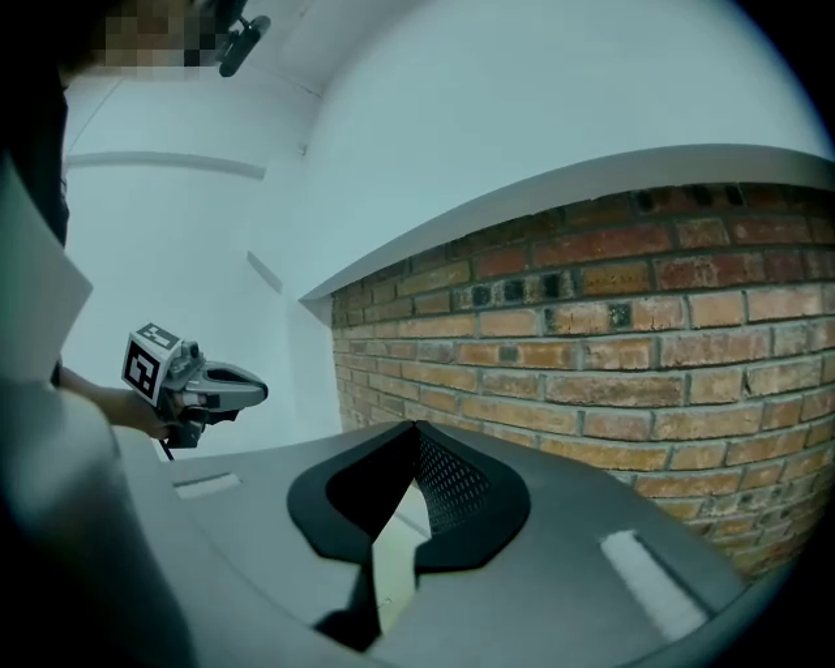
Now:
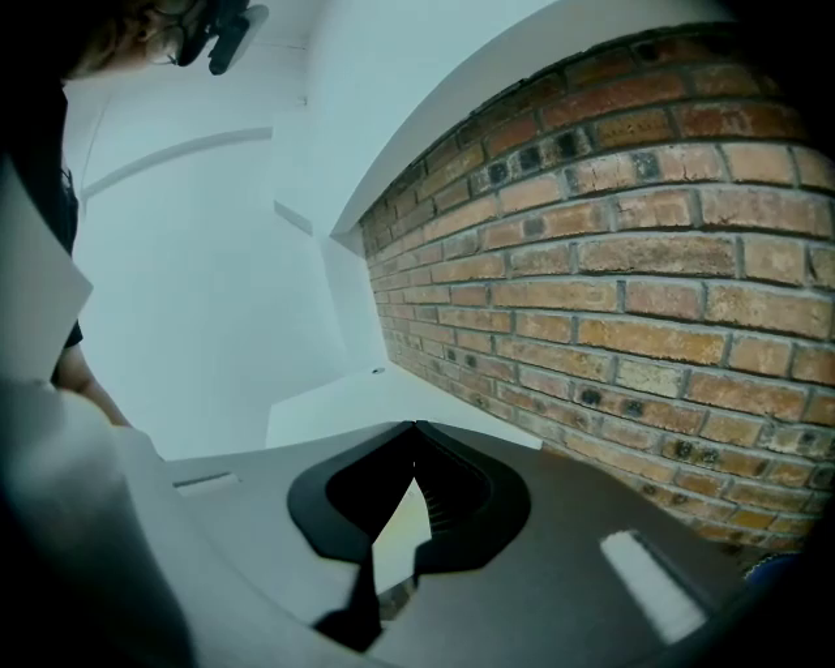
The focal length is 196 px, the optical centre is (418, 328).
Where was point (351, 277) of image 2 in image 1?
[314, 345]
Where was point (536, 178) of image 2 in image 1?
[517, 310]
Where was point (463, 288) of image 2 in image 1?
[433, 392]
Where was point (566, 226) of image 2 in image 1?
[539, 359]
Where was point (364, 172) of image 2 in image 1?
[351, 263]
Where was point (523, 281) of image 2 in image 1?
[493, 399]
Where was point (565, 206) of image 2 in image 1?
[540, 342]
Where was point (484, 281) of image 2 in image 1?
[455, 390]
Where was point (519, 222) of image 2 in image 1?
[495, 346]
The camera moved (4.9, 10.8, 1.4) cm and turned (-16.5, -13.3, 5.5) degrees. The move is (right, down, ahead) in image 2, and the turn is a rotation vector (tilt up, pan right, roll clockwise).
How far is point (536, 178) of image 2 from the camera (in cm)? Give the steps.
In image 1: (517, 310)
Lens distortion: too large to triangulate
Depth by eye ≈ 24.9 cm
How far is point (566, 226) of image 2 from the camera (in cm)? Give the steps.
In image 1: (539, 359)
Lens distortion: too large to triangulate
Depth by eye ≈ 24.4 cm
